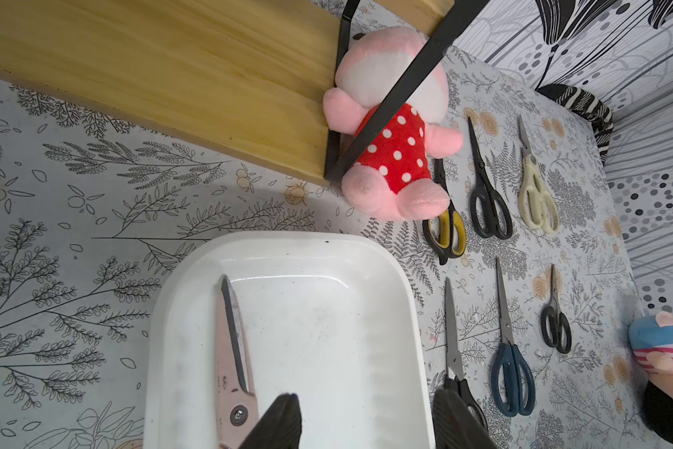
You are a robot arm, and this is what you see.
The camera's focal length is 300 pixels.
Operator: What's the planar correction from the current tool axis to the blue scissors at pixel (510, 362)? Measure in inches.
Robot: Right: 6.7 in, down: 7.3 in
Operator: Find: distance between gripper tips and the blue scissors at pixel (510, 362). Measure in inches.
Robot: 12.2 in
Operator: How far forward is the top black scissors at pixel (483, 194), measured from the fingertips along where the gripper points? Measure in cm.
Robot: 31.8 cm
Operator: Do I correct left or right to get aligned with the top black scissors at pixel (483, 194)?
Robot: Right
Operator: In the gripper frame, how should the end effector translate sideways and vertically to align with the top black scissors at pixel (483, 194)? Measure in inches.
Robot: Right: 6.5 in, down: 1.8 in
